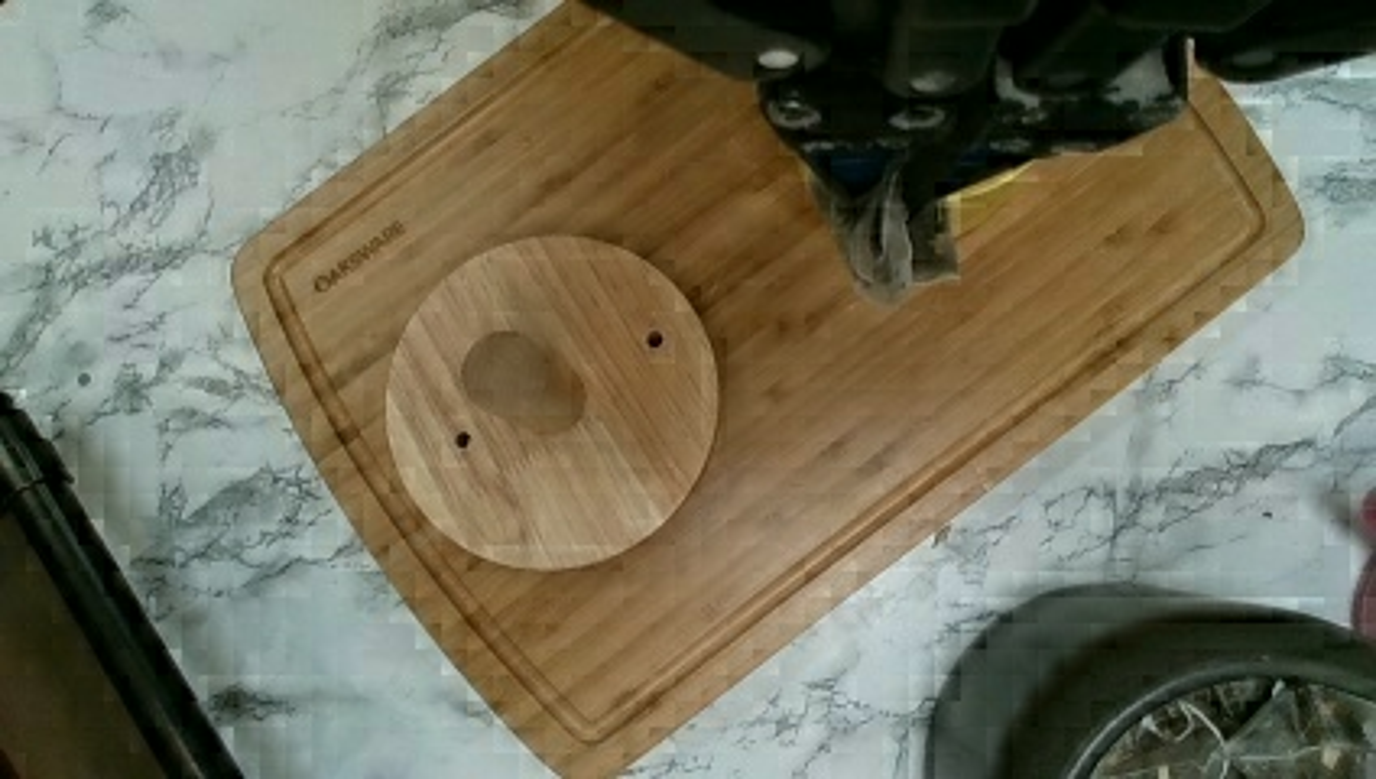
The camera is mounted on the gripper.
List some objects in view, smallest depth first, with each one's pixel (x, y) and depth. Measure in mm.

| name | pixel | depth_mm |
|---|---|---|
| black pot | [1062, 676] | 316 |
| round wooden lid | [553, 404] | 376 |
| wooden cutting board | [855, 430] | 431 |

